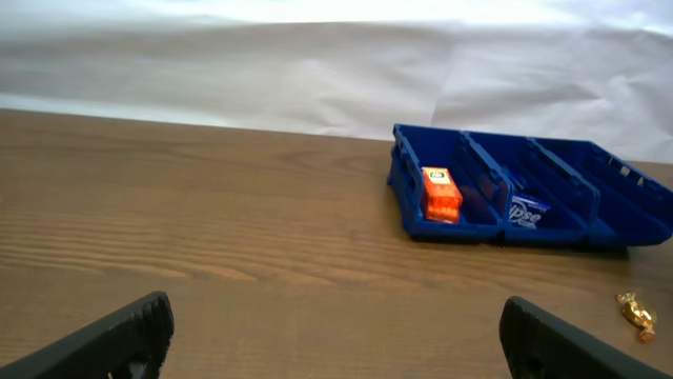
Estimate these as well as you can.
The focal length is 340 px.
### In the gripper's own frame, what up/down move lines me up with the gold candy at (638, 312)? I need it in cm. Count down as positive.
17

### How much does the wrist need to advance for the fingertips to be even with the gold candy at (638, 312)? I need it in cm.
18

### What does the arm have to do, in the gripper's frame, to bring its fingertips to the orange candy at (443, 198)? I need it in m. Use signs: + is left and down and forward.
(-0.12, 0.11, 0.29)

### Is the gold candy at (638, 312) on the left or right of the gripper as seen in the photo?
right

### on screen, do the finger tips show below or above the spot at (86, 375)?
Above.

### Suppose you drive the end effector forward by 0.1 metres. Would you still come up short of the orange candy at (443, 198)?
Yes.

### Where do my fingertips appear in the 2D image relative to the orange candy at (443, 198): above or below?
Below.

